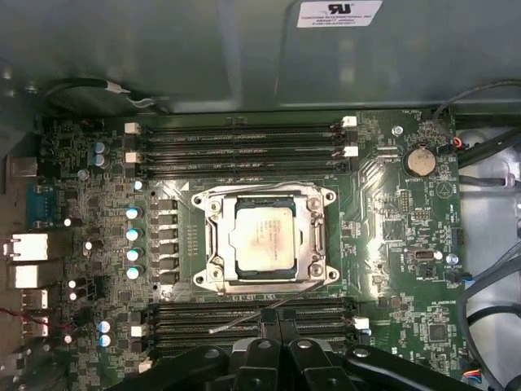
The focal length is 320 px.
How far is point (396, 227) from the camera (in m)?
0.232
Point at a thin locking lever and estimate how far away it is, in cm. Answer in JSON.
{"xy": [222, 327], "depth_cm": 22.5}
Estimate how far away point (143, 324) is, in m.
0.210
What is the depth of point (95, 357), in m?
0.225
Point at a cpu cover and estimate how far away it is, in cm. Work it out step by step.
Location: (313, 236)
Edges: (206, 240), (324, 236)
Span in the image = √((324 - 206)² + (240 - 236)²) = 118 px
Real span ≈ 8.2 cm
Depth = focal length × real span / span in the image = 320 × 8.2 / 118 = 22.2 cm
